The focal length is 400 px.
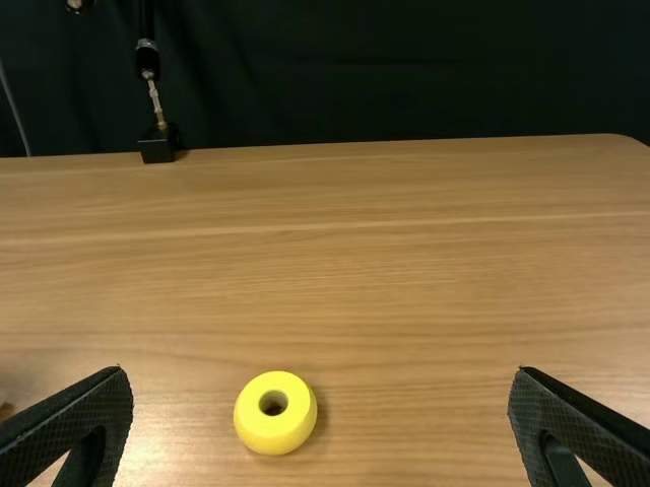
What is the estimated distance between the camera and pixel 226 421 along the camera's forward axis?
9.58 inches

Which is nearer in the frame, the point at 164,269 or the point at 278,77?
the point at 164,269

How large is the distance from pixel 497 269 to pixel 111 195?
1.496 ft

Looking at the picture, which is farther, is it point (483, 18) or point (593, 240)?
point (483, 18)

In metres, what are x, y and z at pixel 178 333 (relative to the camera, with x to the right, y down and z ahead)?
(-0.108, 0.068, 0.304)

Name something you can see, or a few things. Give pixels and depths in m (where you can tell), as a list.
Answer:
- dark curtain (405, 71): 0.646 m
- yellow ring (275, 413)

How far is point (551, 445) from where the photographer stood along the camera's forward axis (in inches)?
3.16

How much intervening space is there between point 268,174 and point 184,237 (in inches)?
6.42

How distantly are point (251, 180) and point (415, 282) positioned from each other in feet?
0.891

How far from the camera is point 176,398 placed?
0.845 feet

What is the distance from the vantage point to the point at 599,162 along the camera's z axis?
51.9cm

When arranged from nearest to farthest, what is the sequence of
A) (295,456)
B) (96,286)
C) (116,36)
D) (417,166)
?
1. (295,456)
2. (96,286)
3. (417,166)
4. (116,36)

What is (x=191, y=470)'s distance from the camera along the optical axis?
8.66 inches

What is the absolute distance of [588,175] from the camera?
493mm

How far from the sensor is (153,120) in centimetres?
69.6

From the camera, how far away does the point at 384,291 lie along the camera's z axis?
0.334 m

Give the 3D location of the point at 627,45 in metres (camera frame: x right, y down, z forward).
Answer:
(0.477, -0.310, 0.604)

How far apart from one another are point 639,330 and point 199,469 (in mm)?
319
